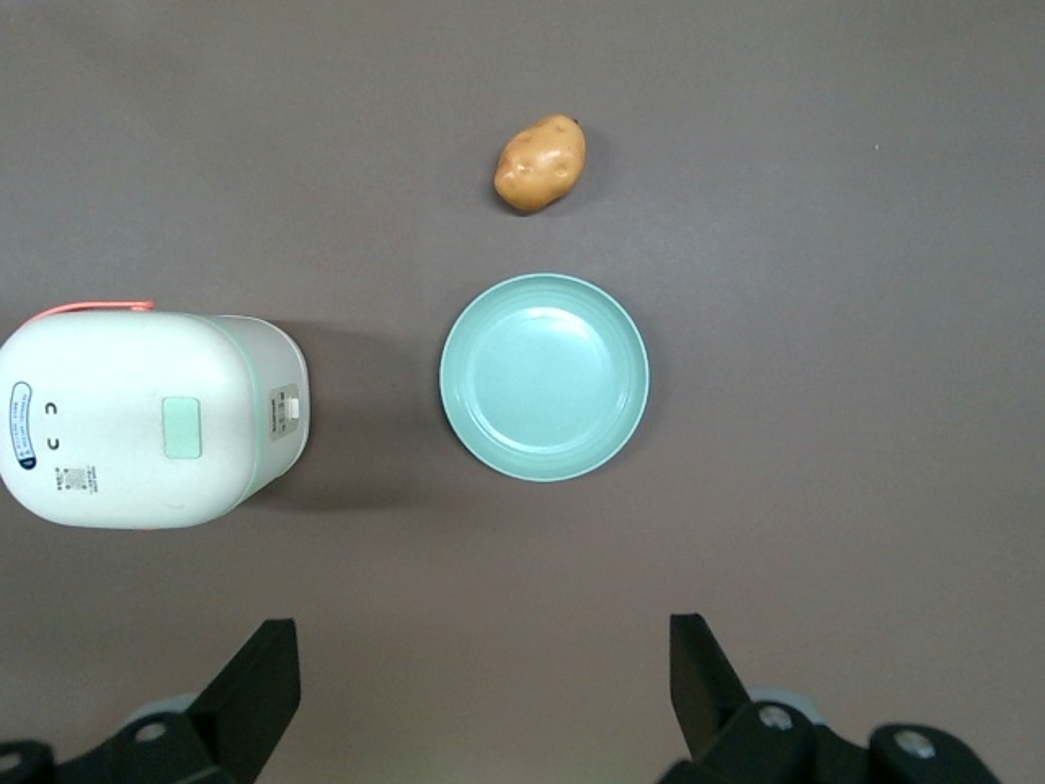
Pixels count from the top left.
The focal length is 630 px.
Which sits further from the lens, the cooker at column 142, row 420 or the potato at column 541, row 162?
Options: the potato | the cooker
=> the potato
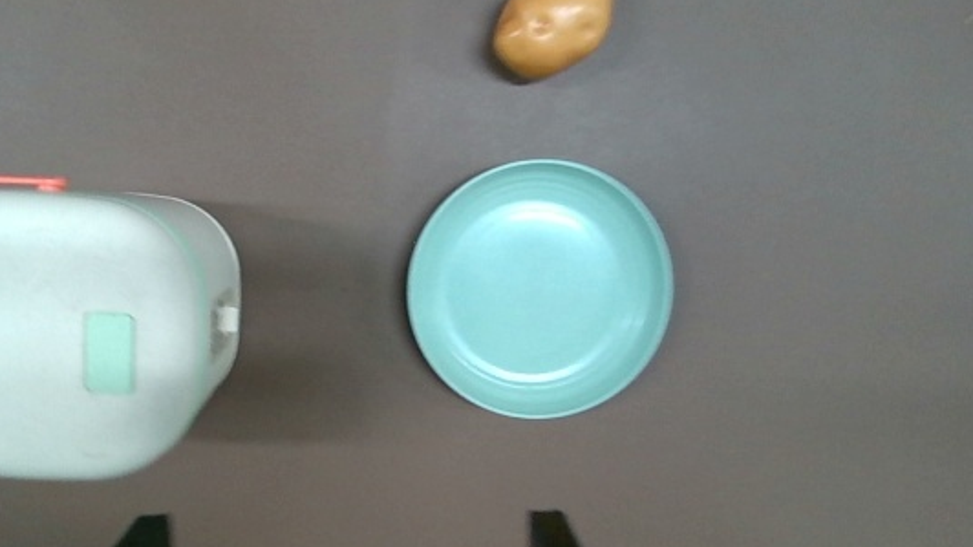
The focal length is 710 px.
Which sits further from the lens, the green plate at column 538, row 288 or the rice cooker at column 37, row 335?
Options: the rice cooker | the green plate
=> the green plate
